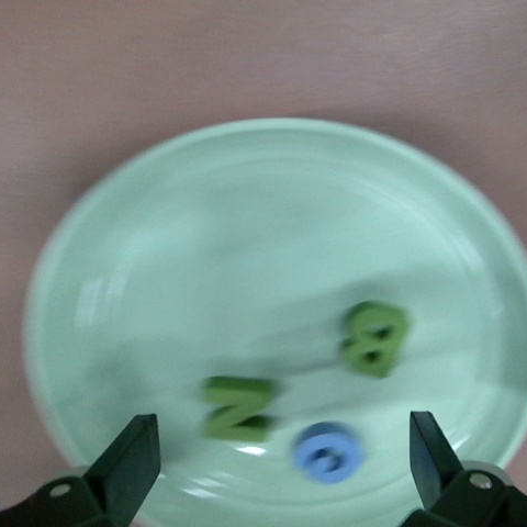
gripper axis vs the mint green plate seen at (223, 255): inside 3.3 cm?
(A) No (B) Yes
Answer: (A) No
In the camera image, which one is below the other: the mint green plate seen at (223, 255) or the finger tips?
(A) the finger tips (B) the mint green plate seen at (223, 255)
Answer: (A) the finger tips
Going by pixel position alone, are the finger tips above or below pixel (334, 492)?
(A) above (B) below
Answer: (A) above
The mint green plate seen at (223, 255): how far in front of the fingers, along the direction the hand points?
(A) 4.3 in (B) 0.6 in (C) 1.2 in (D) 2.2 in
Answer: (B) 0.6 in
